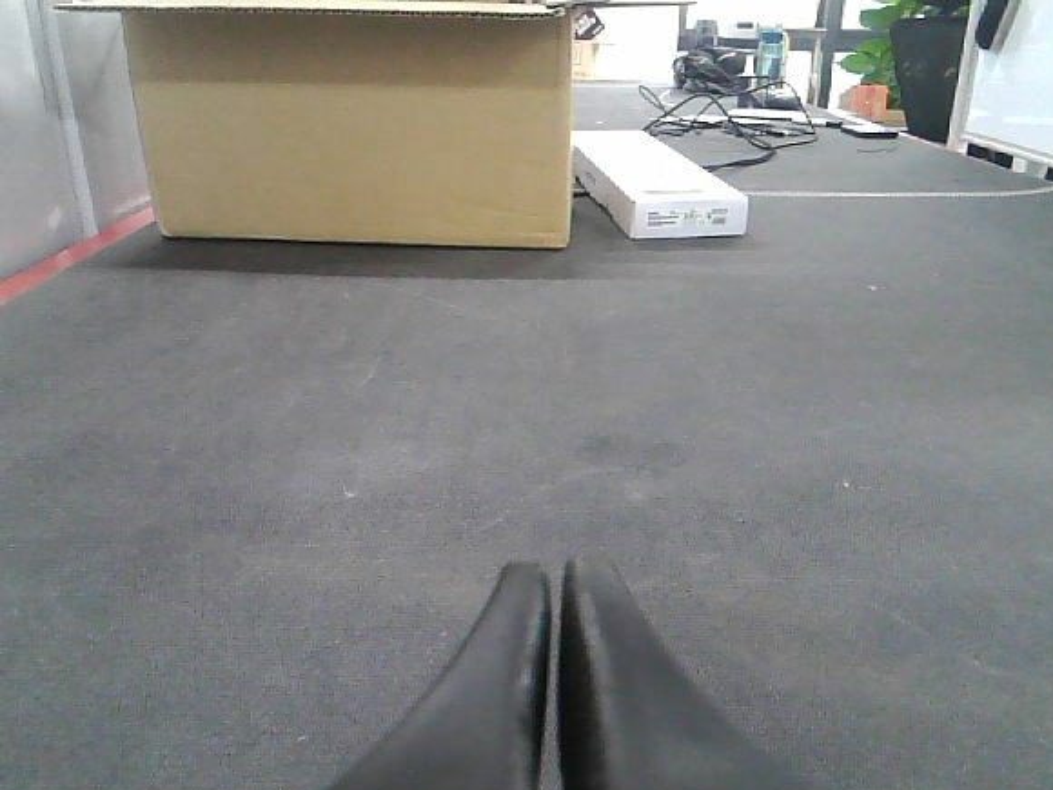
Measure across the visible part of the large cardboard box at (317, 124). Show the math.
True size ≈ 45.1 cm
Edge pixels: (138, 124), (570, 124)
Size in pixels = 570 − 138 = 432 px
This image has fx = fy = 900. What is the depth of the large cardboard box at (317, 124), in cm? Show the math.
Depth = focal length × true size / size in pixels = 900 × 45.1 / 432 = 94.0 cm
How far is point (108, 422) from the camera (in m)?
0.575
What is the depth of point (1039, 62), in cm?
149.2
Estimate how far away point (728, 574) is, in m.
0.429
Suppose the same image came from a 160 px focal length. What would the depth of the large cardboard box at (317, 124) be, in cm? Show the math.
Depth = focal length × true size / size in pixels = 160 × 45.1 / 432 = 16.7 cm
